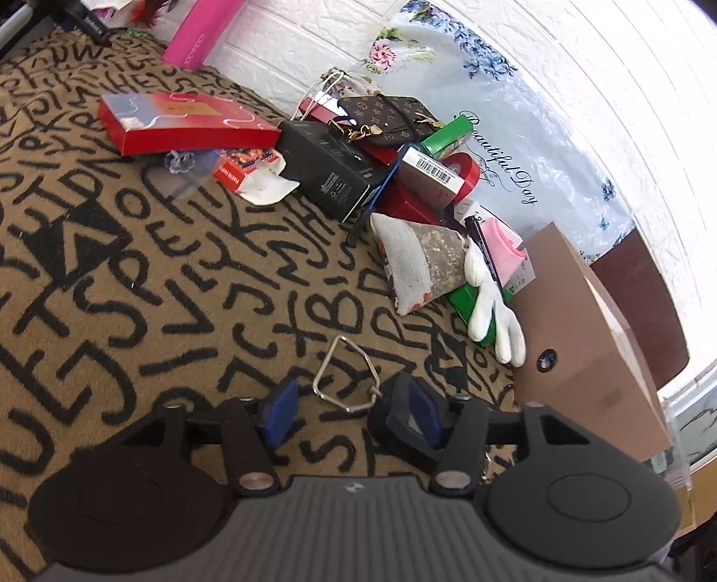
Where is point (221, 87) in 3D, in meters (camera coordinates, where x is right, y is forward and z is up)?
(-0.173, 0.345, 0.284)

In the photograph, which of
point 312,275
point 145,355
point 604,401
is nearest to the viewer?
point 145,355

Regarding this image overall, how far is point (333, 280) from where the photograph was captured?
0.244 m

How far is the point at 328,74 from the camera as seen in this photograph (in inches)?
13.09

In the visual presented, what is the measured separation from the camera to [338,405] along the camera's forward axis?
178 millimetres

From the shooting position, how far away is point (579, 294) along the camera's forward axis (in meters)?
0.298

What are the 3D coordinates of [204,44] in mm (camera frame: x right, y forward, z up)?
(-207, 323, 358)

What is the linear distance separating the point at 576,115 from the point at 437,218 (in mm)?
298

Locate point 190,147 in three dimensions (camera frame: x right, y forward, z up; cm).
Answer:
(-11.6, 19.9, 11.1)

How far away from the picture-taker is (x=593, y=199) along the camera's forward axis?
39.4cm

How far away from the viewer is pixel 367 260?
28.4cm

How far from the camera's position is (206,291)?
0.169 meters

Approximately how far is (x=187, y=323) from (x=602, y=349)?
31.7 centimetres

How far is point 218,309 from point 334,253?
120 mm

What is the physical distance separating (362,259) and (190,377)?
182 mm

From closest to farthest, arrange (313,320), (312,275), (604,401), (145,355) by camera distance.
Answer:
(145,355)
(313,320)
(312,275)
(604,401)

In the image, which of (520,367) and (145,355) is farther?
(520,367)

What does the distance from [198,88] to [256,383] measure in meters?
0.357

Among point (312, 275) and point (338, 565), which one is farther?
point (312, 275)

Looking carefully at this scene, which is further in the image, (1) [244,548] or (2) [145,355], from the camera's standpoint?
(2) [145,355]

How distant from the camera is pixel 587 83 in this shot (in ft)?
1.033

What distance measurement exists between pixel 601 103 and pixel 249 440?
57.5 cm

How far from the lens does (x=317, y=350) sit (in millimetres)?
195
